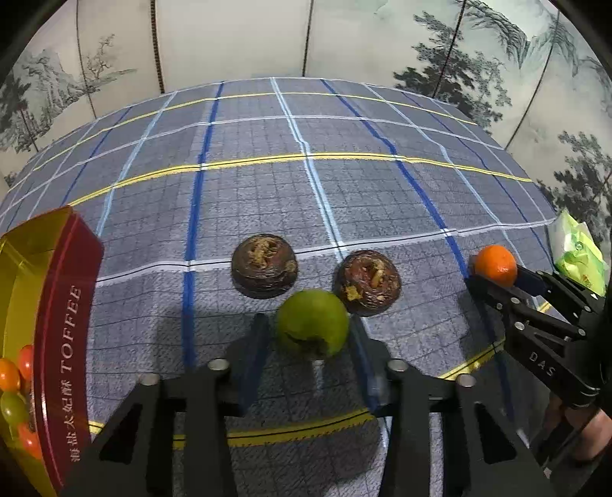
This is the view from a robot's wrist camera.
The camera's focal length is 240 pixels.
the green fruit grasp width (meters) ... 0.035
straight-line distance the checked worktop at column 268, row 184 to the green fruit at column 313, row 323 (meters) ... 0.135
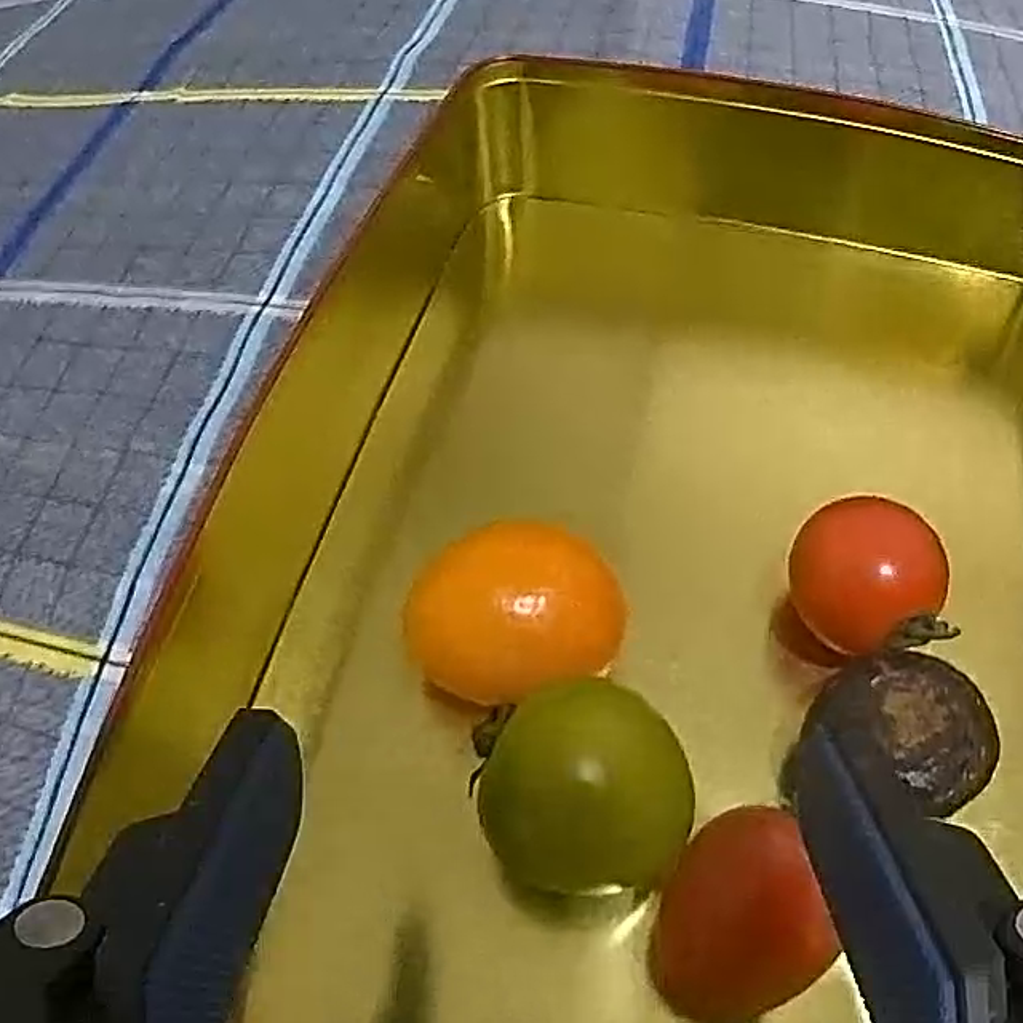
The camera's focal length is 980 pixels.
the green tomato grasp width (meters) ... 0.035
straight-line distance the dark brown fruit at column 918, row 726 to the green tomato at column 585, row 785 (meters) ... 0.060
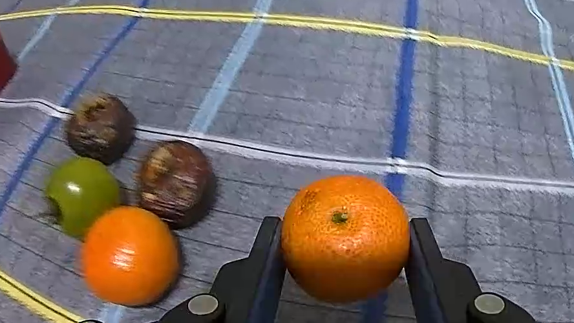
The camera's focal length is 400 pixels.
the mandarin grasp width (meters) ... 0.036
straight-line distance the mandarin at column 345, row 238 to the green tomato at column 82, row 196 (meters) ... 0.117
